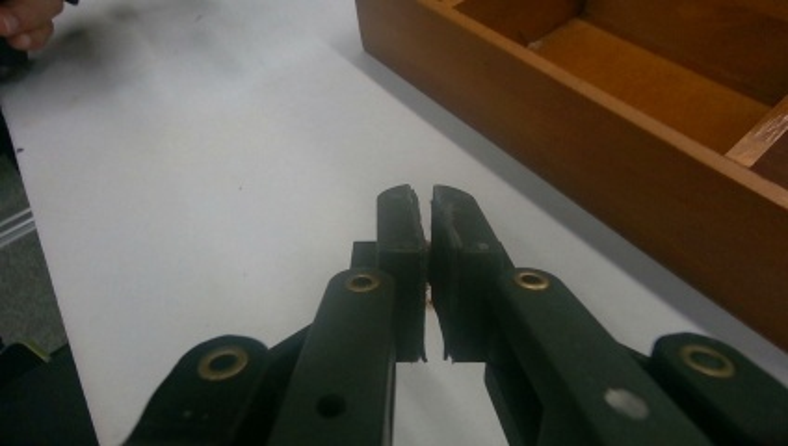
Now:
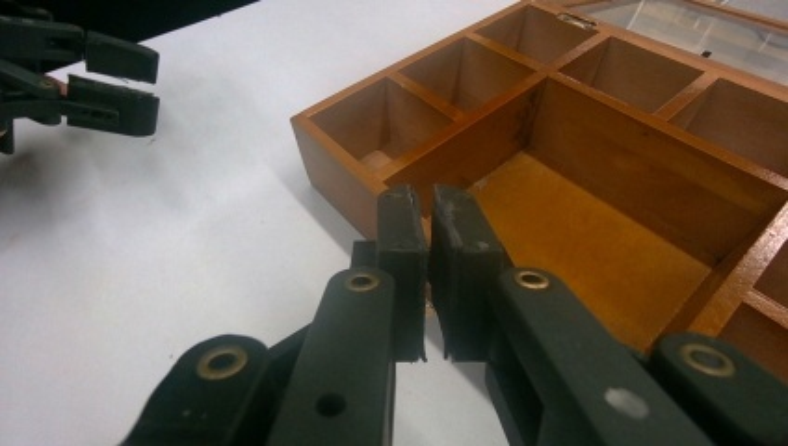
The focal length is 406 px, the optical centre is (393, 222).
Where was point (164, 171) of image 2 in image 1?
[215, 43]
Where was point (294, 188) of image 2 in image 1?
[347, 54]
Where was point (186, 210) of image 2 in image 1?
[241, 74]
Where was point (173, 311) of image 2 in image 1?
[239, 153]
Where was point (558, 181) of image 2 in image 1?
[615, 42]
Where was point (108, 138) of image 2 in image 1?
[155, 17]
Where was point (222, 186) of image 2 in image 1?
[274, 54]
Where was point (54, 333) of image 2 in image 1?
[128, 171]
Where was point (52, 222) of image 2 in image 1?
[112, 85]
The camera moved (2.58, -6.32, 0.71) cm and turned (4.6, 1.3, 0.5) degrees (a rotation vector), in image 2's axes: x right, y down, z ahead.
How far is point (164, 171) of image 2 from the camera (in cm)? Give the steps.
In image 1: (215, 43)
Lens distortion: small
With the camera's turn undone = (215, 43) rotated by (-4.6, -1.3, -0.5) degrees = (208, 81)
Parallax in y = 81 - 171 = -90 px
Pixels from centre = 81 - 222 = -141 px
Depth = (focal length * move down - pixels from centre * move ahead) / parallax = (406 * (-6.32) - (-141) * 0.71) / (-90) = (-2565.92 - (-100.11)) / (-90) = -2465.81 / (-90) = 27.4 cm
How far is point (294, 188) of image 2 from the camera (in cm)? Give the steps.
In image 1: (347, 54)
Lens distortion: small
With the camera's turn undone = (347, 54) rotated by (-4.6, -1.3, -0.5) degrees = (338, 91)
Parallax in y = 91 - 188 = -97 px
Pixels from centre = 91 - 222 = -131 px
Depth = (focal length * move down - pixels from centre * move ahead) / parallax = (406 * (-6.32) - (-131) * 0.71) / (-97) = (-2565.92 - (-93.01)) / (-97) = -2472.91 / (-97) = 25.5 cm
